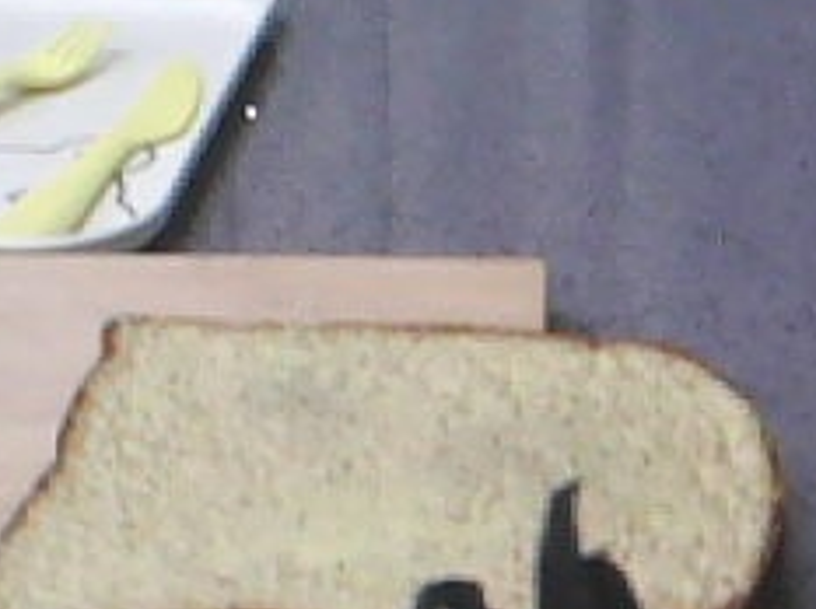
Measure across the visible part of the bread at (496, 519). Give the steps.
Physical size ≈ 14.0 cm
Opposite edges: (7, 525), (777, 517)
Size in pixels = √((777 - 7)² + (525 - 517)²) = 770 px
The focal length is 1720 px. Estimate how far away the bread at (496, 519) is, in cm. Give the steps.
Depth = focal length · physical size / size in pixels = 1720 · 14.0 / 770 = 31.3 cm
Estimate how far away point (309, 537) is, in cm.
30.9
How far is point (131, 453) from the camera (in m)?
0.34
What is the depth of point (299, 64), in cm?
65.4
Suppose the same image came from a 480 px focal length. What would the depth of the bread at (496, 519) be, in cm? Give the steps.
Depth = focal length · physical size / size in pixels = 480 · 14.0 / 770 = 8.7 cm
